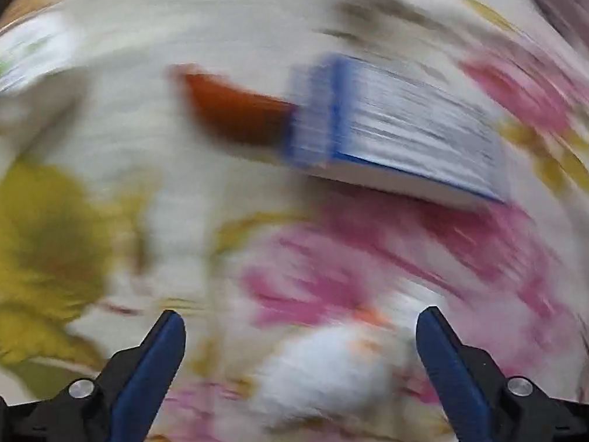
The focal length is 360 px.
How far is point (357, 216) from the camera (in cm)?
16.9
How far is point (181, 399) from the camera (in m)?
0.142
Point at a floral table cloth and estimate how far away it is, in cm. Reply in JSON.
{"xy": [215, 12], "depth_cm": 19.2}
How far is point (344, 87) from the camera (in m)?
0.149
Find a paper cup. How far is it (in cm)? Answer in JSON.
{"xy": [22, 63], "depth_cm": 14.5}
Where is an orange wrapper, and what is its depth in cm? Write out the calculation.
Position in the image: (233, 108)
Opposite edges: (217, 136), (235, 86)
Size in the image = sqrt((235 - 217)^2 + (136 - 86)^2) = 53 px
Actual size: about 2.6 cm
Depth = focal length * actual size / size in the image = 360 * 2.6 / 53 = 17.7 cm
